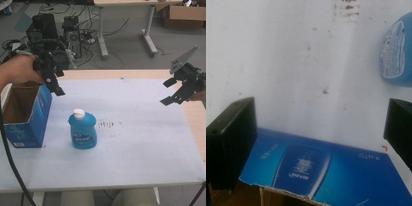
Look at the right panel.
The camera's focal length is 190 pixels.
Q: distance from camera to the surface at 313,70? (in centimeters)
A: Its depth is about 31.0 centimeters.
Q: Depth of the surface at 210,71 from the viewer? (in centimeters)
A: The depth is 34.1 centimeters.
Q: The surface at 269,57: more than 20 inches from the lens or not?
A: No.
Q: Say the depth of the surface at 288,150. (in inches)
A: Around 10.4 inches.
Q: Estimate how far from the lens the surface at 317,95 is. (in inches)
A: It's 12.4 inches away.
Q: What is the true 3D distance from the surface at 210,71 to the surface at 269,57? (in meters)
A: ~0.119 meters
